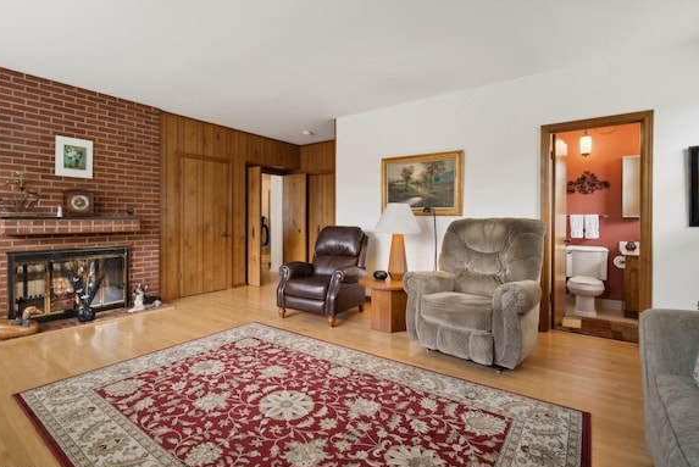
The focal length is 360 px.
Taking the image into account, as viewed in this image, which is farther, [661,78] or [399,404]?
[661,78]

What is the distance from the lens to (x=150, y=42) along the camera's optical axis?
9.03 feet

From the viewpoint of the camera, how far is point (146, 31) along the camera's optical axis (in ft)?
8.50

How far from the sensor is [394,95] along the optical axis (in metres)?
4.01

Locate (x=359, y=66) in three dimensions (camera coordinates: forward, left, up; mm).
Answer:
(3222, -85, 1503)

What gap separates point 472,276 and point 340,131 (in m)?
2.74

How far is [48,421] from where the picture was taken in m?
1.80

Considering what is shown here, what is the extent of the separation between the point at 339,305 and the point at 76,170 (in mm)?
3108

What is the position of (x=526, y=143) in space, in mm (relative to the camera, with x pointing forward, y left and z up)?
(3531, -1705, 875)

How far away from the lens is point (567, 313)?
4.32m

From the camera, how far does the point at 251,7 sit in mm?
2313

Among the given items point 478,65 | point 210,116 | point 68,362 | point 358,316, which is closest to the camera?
point 68,362

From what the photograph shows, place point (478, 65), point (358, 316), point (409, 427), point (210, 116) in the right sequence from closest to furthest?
point (409, 427) → point (478, 65) → point (358, 316) → point (210, 116)

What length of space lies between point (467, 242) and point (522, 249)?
45cm

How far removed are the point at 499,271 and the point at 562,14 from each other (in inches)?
73.7

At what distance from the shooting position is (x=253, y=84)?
3.64 meters

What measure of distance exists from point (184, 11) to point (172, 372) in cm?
242

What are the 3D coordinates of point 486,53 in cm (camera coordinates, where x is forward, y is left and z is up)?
(297, -112, 148)

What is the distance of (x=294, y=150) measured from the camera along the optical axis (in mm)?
6446

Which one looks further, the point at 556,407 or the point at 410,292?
the point at 410,292

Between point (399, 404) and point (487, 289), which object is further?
point (487, 289)

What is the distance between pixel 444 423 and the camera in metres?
1.86

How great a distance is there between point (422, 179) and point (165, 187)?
3.23 metres
